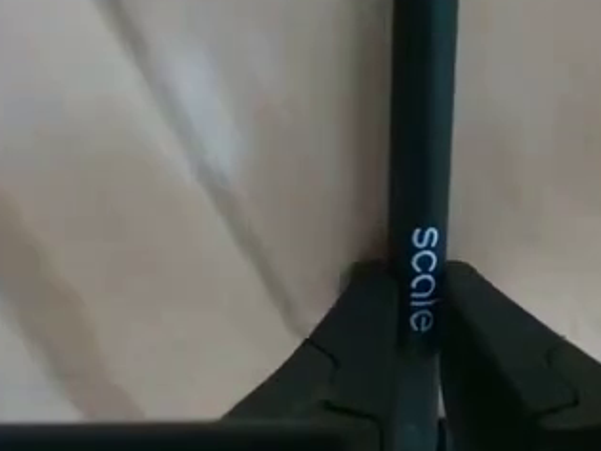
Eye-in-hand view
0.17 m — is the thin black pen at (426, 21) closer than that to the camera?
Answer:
yes
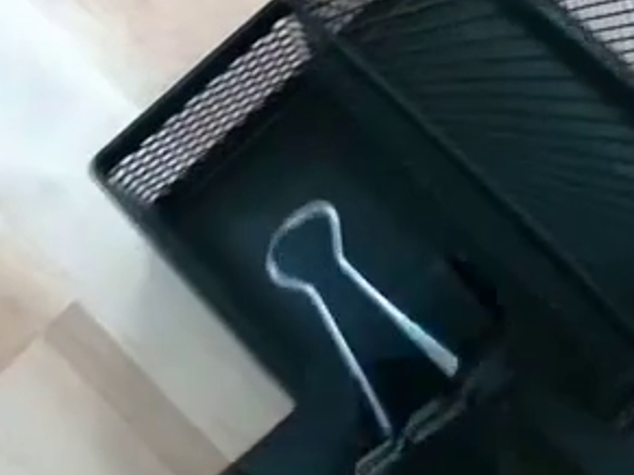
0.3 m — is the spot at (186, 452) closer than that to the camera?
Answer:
yes
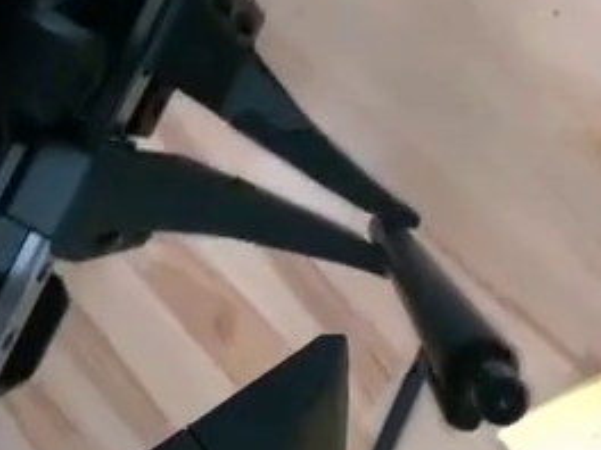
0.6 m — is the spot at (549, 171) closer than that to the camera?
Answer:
yes
